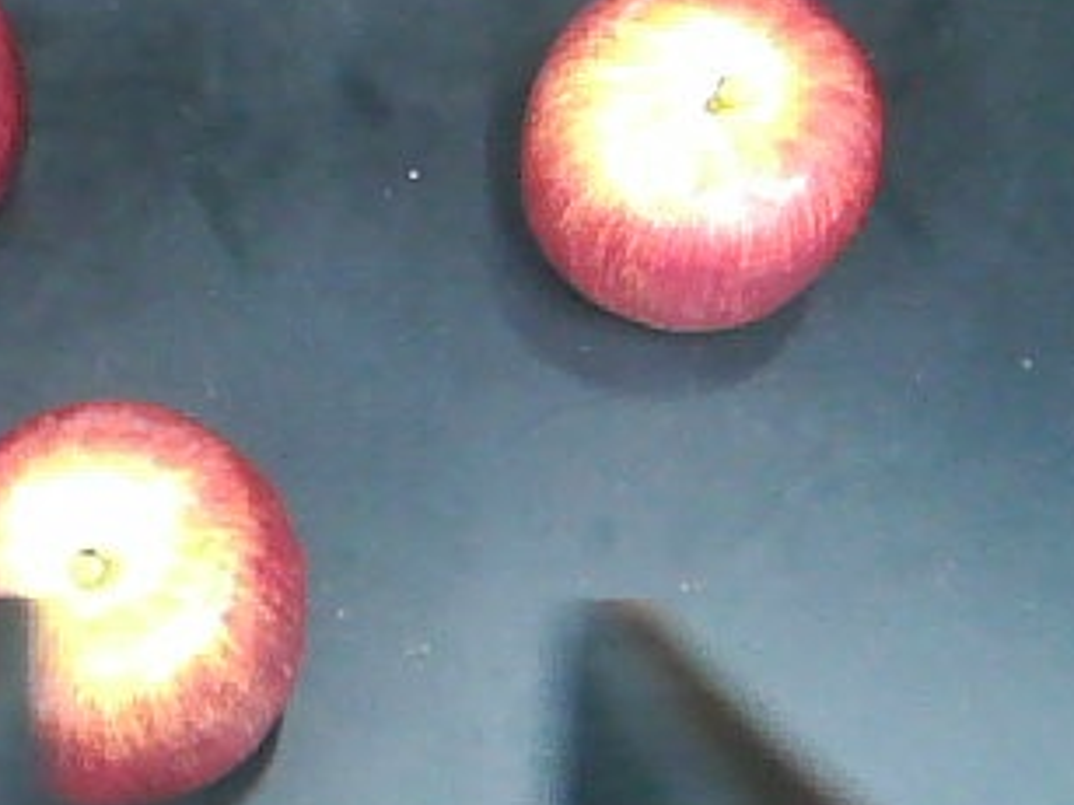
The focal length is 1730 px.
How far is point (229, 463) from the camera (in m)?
0.342
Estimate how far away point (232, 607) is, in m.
0.326
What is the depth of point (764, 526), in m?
0.394
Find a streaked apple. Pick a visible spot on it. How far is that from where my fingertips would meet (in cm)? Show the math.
Where the fingertips would meet: pixel (323, 722), depth ~ 12.0 cm
Streaked apple: pixel (701, 162), depth ~ 36.7 cm
Ahead = object depth - fingertip depth = 36.7 - 12.0 = 24.7 cm
Right of the fingertips ~ 8.0 cm
Down from the fingertips ~ -5.7 cm
Distance = sqrt(ahead**2 + right**2 + down**2) = sqrt(24.7**2 + 8.0**2 + (-5.7)**2) = 26.6 cm
